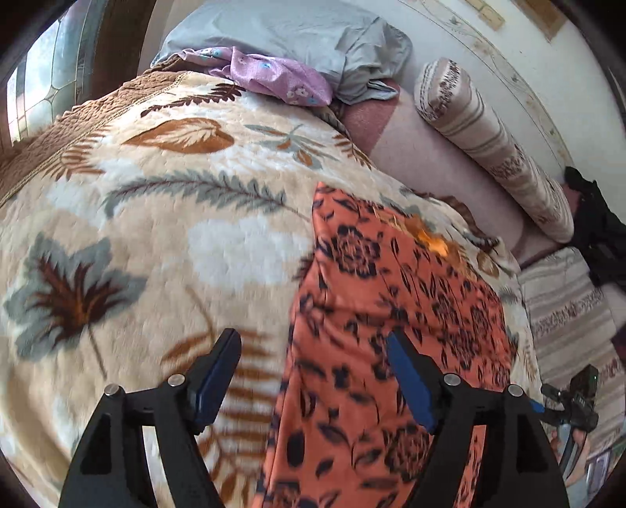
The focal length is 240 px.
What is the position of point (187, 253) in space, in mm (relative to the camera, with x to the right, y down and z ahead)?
(-113, -14, 197)

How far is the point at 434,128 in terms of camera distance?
47.0cm

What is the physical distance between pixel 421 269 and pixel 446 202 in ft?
1.148

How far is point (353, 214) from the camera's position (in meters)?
0.313

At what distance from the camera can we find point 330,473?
5.51 inches

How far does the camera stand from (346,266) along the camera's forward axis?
0.859 feet

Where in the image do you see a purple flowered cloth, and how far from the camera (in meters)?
[273, 74], 0.345 meters

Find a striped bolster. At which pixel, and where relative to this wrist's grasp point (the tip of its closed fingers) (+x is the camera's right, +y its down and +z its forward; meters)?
(488, 144), offset (0.413, -0.325, 0.260)

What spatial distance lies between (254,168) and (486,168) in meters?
0.593

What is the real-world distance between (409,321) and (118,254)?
31.4 centimetres

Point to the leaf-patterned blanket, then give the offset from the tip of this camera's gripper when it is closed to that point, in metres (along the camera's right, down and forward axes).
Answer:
(156, 234), offset (-0.146, -0.067, 0.060)

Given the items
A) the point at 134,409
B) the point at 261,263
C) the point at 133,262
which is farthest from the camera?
the point at 261,263

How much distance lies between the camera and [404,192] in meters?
0.507

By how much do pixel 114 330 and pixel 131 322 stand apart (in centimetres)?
1.6

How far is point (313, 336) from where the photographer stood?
207 mm

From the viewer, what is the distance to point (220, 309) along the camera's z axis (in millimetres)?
186

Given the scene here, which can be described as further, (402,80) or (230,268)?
(402,80)

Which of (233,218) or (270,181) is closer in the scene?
(233,218)

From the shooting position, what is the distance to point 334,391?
0.189m

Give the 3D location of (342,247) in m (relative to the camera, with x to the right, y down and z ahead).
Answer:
(0.035, -0.024, 0.276)

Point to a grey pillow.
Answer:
(294, 35)
